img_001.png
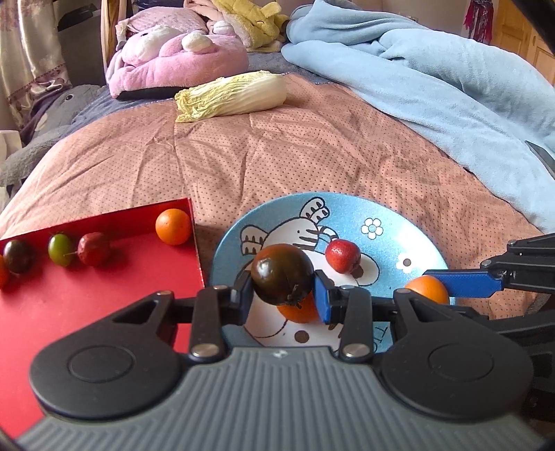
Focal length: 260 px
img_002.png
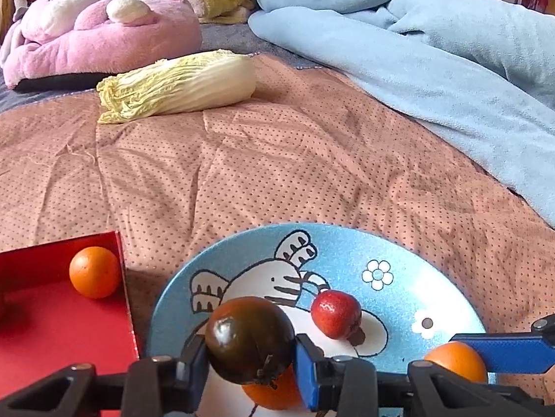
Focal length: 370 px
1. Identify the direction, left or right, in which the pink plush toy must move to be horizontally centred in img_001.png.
Right.
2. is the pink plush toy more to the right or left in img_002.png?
Left.
